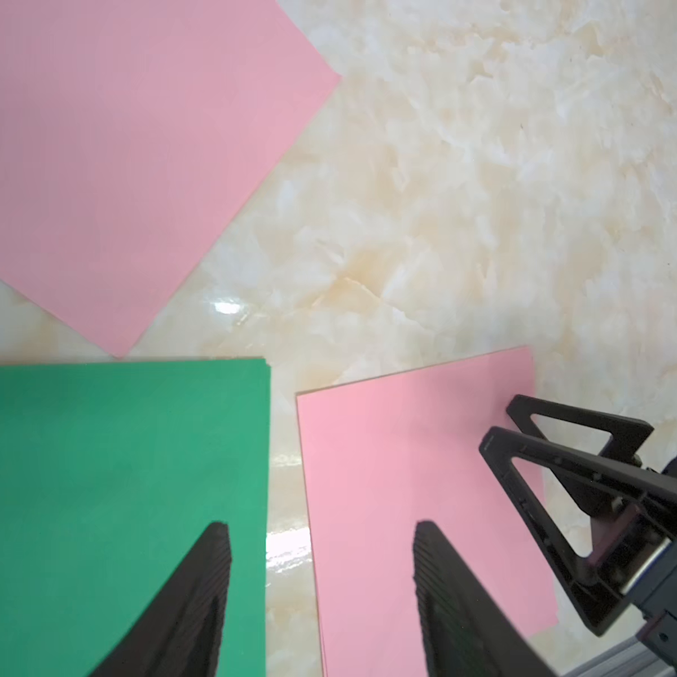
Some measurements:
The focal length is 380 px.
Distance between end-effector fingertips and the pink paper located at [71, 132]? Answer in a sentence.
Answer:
The gap between the jaw tips and the pink paper located at [71, 132] is about 18.4 cm.
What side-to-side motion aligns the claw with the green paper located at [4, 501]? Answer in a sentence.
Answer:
Taken left-right from the claw, the green paper located at [4, 501] is located 12.6 cm to the left.
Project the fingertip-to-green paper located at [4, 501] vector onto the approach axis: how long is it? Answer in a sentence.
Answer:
The forward distance from the fingertips along the gripper's pointing direction to the green paper located at [4, 501] is 4.2 cm.
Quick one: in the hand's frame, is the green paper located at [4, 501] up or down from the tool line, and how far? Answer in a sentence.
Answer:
The up/down move of the end effector in its own frame that lines it up with the green paper located at [4, 501] is 3.6 cm down.
